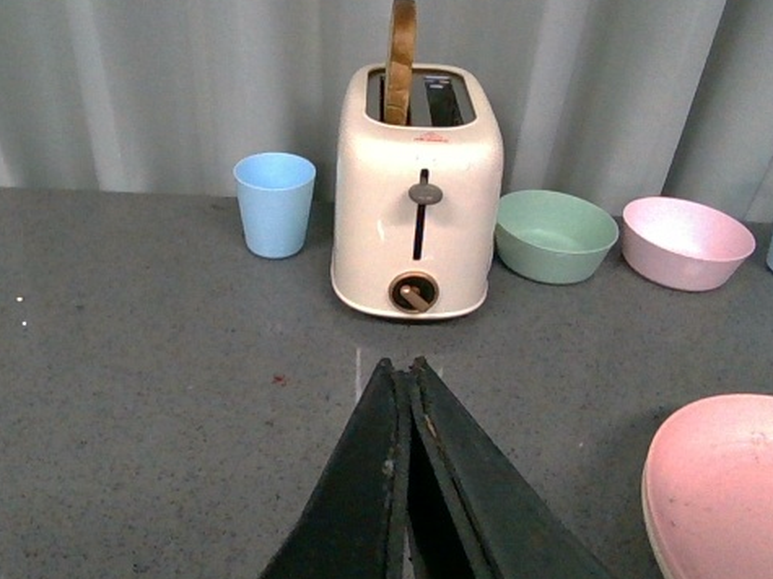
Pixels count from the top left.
Would you mind estimating how wide the toaster is?
(A) 12.8 cm
(B) 7.5 cm
(A)

Give me the depth of the toaster.
(A) 26.8 cm
(B) 47.7 cm
(B)

